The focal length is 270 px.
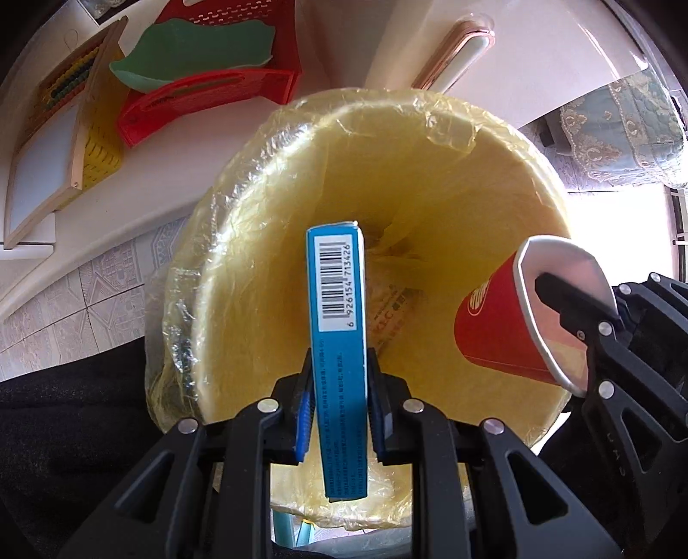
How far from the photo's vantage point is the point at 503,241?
0.566 ft

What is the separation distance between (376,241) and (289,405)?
259 millimetres

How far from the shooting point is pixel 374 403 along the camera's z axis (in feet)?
0.27

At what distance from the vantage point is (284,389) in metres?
0.09

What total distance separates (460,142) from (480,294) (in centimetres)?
7.7

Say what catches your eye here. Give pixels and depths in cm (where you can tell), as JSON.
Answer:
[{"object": "barcode", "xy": [340, 293], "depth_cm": 8.7}, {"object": "yellow plastic bag", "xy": [495, 142], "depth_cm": 10.6}, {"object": "yellow basket", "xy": [101, 155]}, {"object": "green dish", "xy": [194, 47]}, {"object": "red paper cup", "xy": [499, 331], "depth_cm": 9.1}, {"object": "bin", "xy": [396, 310]}]

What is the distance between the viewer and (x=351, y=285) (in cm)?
8.7

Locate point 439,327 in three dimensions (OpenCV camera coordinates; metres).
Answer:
(0.118, 0.045, 0.299)

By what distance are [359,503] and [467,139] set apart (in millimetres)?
221

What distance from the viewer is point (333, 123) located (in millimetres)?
97

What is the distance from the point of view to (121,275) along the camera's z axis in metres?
0.34

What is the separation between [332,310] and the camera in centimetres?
8.7

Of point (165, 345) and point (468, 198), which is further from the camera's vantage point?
point (468, 198)

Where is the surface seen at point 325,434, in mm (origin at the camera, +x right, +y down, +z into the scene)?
(-5, 52, 84)

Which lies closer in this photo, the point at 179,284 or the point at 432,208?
the point at 179,284

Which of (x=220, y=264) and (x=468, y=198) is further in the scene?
(x=468, y=198)

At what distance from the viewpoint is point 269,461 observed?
0.211ft

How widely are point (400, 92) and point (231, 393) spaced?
6.54 inches
